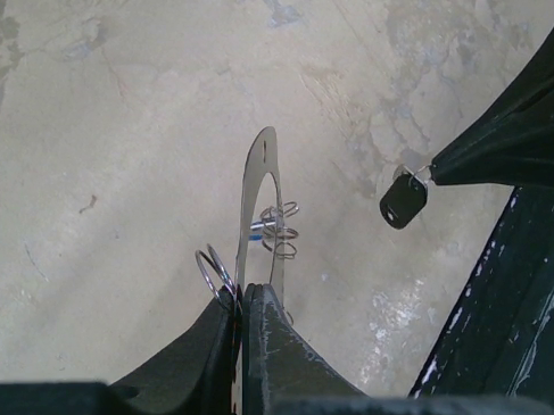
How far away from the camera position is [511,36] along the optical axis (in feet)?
1.510

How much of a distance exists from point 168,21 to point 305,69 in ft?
0.396

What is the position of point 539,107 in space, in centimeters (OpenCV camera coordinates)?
(10.8, -4.1, 20.0)

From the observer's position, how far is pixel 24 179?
0.349m

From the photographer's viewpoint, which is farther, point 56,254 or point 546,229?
point 546,229

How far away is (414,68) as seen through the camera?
0.431m

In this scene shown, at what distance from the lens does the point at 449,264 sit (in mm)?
383

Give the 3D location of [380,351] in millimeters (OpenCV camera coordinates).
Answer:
(75, 105, 354)

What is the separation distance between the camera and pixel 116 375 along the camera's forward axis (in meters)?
0.321

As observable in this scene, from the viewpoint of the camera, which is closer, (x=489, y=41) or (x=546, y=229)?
(x=546, y=229)

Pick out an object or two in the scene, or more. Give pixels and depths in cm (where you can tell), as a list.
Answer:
- black-tagged key (405,202)
- desk (11,162): 35.1 cm

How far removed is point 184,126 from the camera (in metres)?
0.380

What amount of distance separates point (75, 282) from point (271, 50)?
0.790 ft

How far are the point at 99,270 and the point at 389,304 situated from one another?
211 millimetres

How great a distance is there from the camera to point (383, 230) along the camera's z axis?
0.383 meters

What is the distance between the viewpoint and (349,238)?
1.229 ft

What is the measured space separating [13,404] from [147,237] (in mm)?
327

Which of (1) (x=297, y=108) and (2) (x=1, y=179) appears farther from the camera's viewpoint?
(1) (x=297, y=108)
